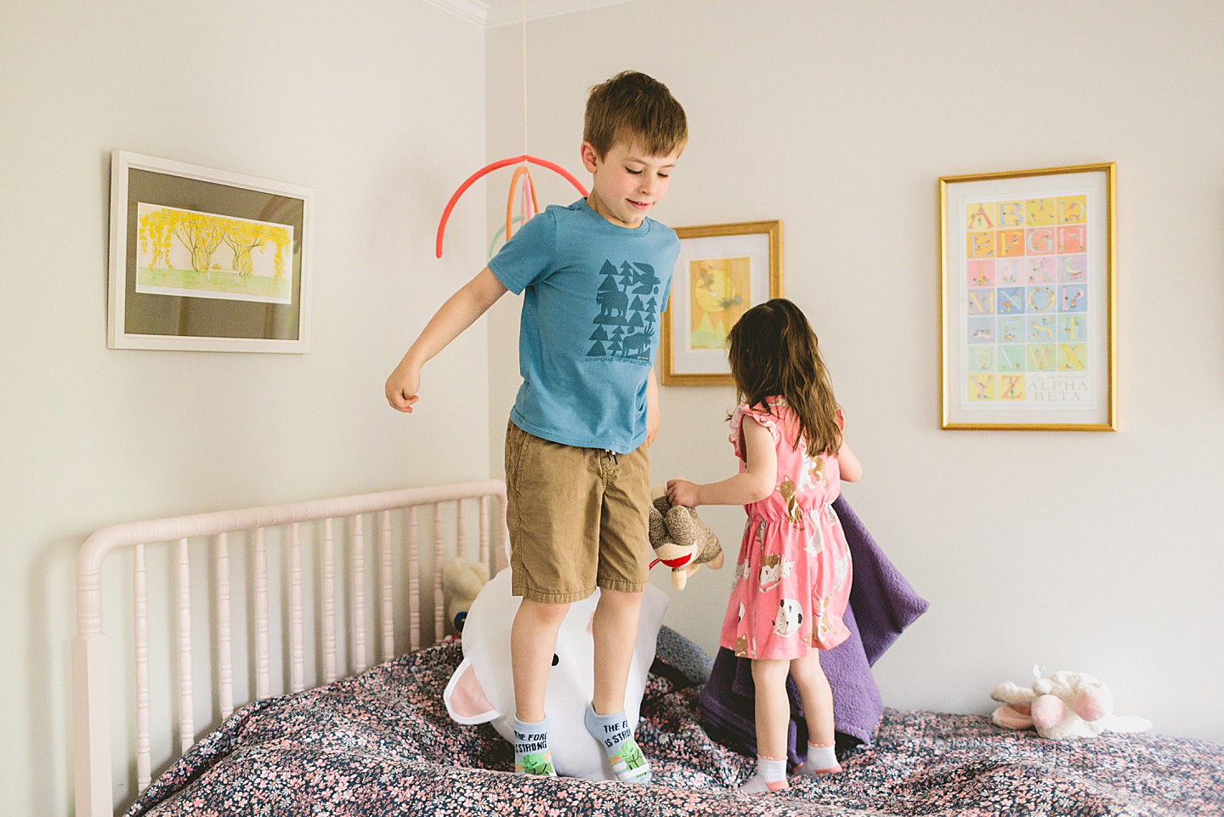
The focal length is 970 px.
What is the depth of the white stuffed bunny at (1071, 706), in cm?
202.9
